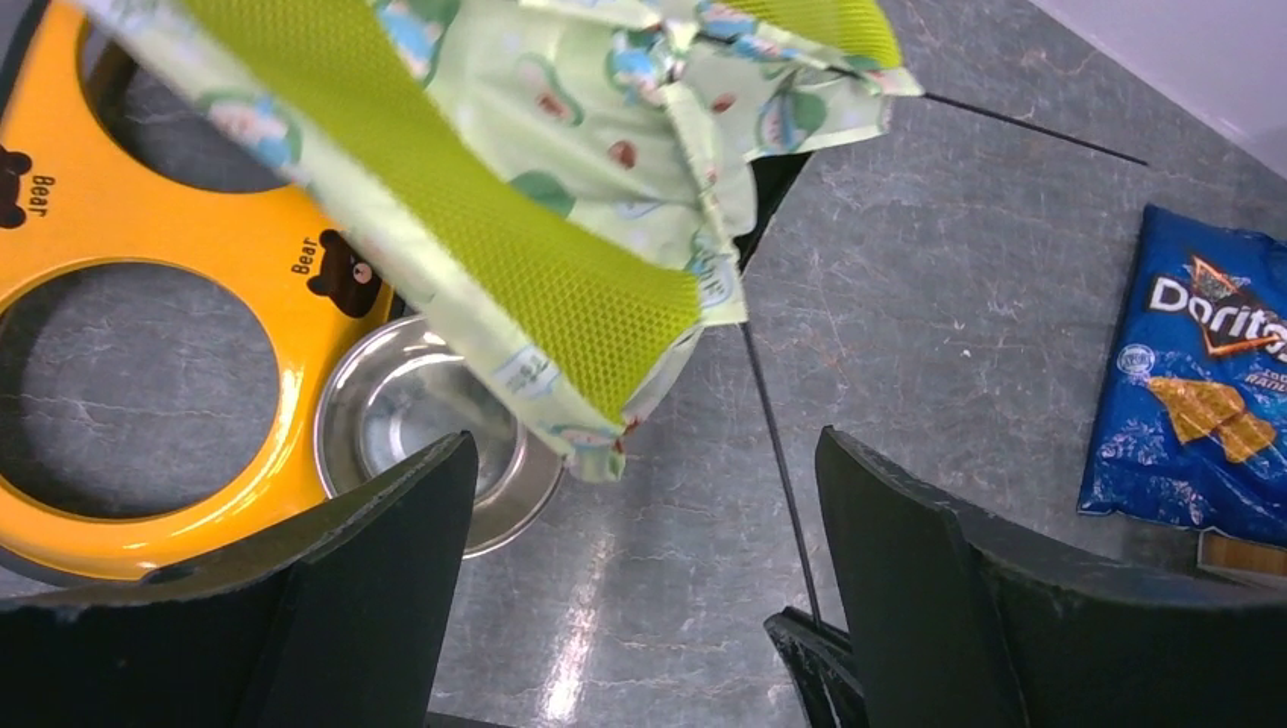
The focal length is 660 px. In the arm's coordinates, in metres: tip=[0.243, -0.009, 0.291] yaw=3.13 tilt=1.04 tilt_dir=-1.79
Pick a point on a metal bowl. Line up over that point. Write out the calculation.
Metal bowl: pixel (404, 395)
Where the gripper would land: (500, 447)
Offset right in the picture ≈ -0.057 m
Offset up in the picture ≈ 0.031 m
Picture right, in the arm's axes = (cos(yaw), sin(yaw)) = (cos(3.13), sin(3.13)) = (-1.000, 0.012)
Picture up, in the arm's axes = (-sin(yaw), cos(yaw)) = (-0.012, -1.000)
Move = offset right × picture right + offset up × picture up = -0.057 × (-1.000, 0.012) + 0.031 × (-0.012, -1.000) = (0.057, -0.032) m
New position = tip + move = (0.243, -0.009) + (0.057, -0.032) = (0.300, -0.041) m
Length of the move = √(0.057² + (-0.032)²) = 0.065 m
Lined up already (within 0.02 m)? 0.065 ≥ 0.02, so no
